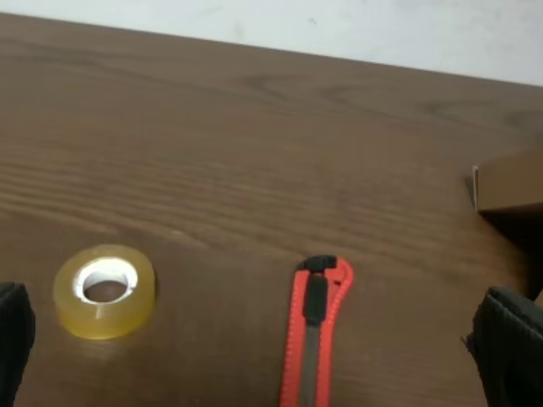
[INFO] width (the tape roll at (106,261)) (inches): 2.2
